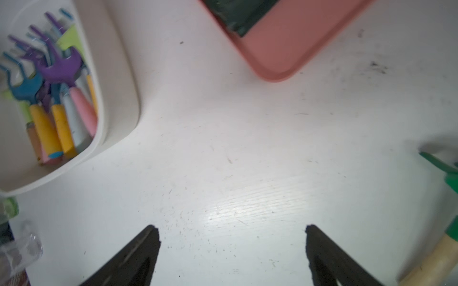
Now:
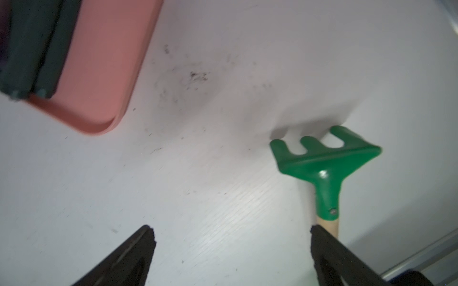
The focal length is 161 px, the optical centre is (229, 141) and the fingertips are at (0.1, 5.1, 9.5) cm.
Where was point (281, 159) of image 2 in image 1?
[449, 170]
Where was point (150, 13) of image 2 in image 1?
out of view
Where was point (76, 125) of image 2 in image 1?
[253, 65]
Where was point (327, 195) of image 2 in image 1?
out of view
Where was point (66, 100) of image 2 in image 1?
[249, 44]
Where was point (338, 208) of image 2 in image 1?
out of view
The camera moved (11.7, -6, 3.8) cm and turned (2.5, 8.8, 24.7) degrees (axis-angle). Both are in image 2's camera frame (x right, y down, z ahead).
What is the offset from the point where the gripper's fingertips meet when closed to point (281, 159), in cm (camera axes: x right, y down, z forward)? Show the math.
Same point in image 1: (449, 170)
Lens distortion: small
Without the rotation = (449, 170) rotated by (-2.5, -8.8, -24.7) degrees = (385, 97)
Parallax in x = 385 - 281 = 104 px
Pixels from centre = 385 - 229 = 156 px
Depth = (focal length × move right - pixels from centre × move ahead) / parallax = (161 × 11.7 - 156 × 3.8) / 104 = (1883.7 - 592.8) / 104 = 1290.9 / 104 = 12.4 cm
Right of the camera = (x - centre x) × depth / focal length = (281 - 229) × 12.4 / 161 = 4.0 cm
Down from the camera = (y - centre y) × depth / focal length = (159 - 141) × 12.4 / 161 = 1.4 cm
Offset = (right, down, depth) - fingertips = (4.0, 1.4, 12.4) - (0.1, 5.1, 9.5) = (3.9, -3.7, 2.9) cm
Is that point where the fingertips would close? no
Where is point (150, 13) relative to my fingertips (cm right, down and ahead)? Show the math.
Same point in image 1: out of view, so can't triangulate
Depth by eye ≈ 14.2 cm
Right of the camera ≈ -7.0 cm
Down from the camera ≈ -10.5 cm
Offset = (right, down, depth) - fingertips = (-7.0, -10.5, 14.2) - (0.1, 5.1, 9.5) = (-7.1, -15.6, 4.7) cm
Is that point where the fingertips would close? no
